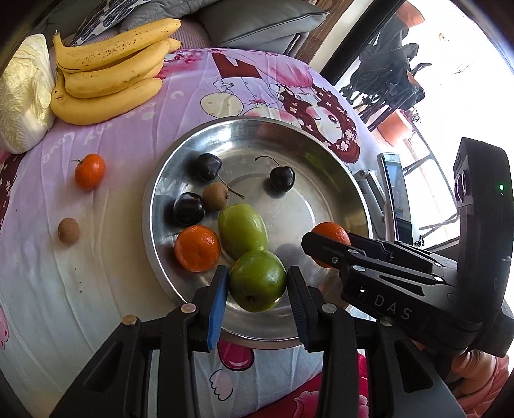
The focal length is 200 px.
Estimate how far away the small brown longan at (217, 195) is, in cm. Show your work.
True size ≈ 2.4 cm
Opposite edges: (205, 205), (226, 188)
Size in pixels = √((226 − 205)² + (205 − 188)²) = 27 px
Distance = focal length × true size / size in pixels = 200 × 2.4 / 27 = 17.8 cm
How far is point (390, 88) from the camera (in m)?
0.597
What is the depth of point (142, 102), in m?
0.196
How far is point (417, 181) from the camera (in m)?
1.480
